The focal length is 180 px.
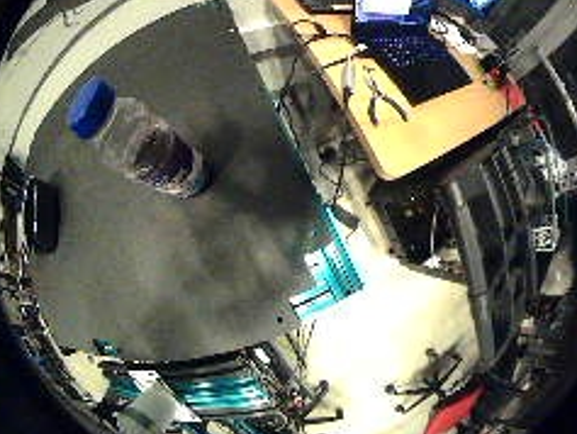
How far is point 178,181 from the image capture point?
18.3cm

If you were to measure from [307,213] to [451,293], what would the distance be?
1.787m

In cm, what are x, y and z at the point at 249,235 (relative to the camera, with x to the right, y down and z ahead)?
(-5.2, 2.5, 24.9)

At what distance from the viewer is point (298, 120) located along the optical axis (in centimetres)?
104.2

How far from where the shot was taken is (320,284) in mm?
262

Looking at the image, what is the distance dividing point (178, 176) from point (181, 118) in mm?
167

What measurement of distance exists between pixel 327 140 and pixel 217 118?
0.918 metres

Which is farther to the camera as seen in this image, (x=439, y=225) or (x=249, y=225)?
(x=439, y=225)

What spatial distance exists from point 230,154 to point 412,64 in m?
0.447

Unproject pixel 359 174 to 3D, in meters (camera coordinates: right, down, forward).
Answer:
(0.437, -0.255, 1.071)

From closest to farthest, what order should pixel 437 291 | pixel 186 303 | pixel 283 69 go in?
1. pixel 186 303
2. pixel 283 69
3. pixel 437 291

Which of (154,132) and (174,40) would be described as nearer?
(154,132)

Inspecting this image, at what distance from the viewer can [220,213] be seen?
251 millimetres

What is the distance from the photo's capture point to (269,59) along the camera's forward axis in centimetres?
71.6

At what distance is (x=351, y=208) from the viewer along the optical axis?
1.054 m

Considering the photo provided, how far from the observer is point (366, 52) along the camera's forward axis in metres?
0.282

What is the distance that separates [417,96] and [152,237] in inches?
21.24

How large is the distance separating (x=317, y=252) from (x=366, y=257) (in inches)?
34.86

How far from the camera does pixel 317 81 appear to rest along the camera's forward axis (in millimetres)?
488

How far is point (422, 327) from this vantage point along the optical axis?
1166 mm

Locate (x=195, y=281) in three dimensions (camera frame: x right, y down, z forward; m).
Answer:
(-0.129, 0.094, 0.246)

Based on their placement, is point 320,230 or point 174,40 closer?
point 320,230

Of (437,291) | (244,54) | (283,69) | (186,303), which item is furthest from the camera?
(437,291)
